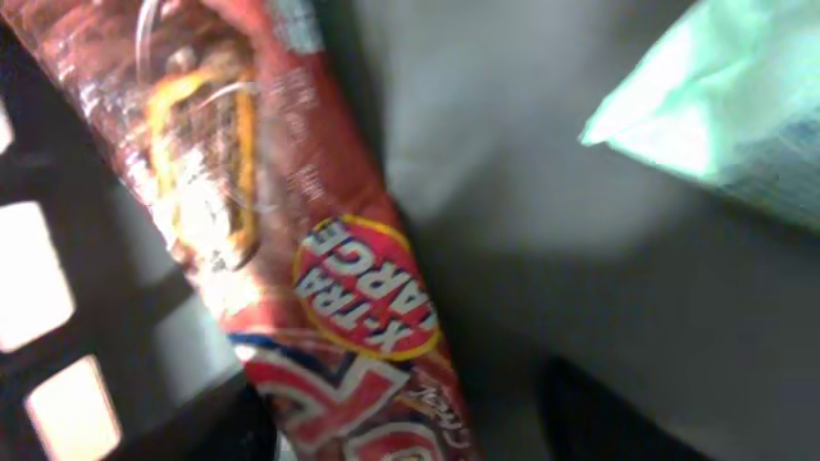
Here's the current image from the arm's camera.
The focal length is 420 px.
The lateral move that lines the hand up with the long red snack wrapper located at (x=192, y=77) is 0.032 m left.
